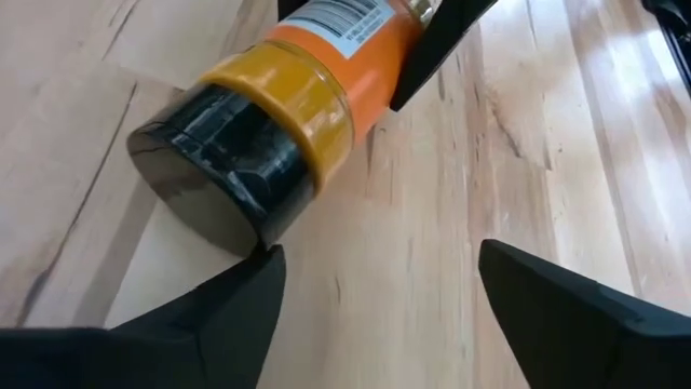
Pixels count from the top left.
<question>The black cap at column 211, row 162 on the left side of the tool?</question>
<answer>Yes</answer>
